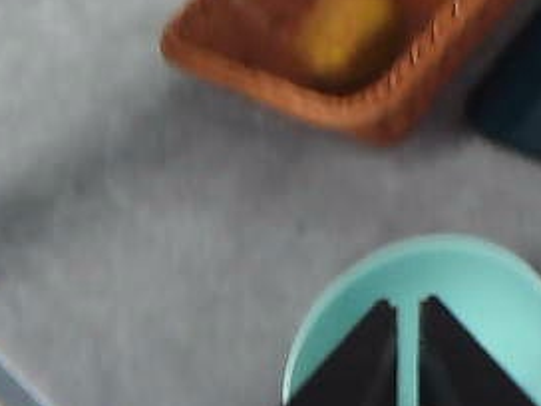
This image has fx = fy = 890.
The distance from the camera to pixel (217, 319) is 19.7 in.
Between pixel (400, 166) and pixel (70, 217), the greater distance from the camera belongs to pixel (70, 217).
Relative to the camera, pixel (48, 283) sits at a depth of 22.5 in.
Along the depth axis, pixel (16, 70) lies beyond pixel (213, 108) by 5.0 in.
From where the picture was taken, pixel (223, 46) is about 23.3 in away.
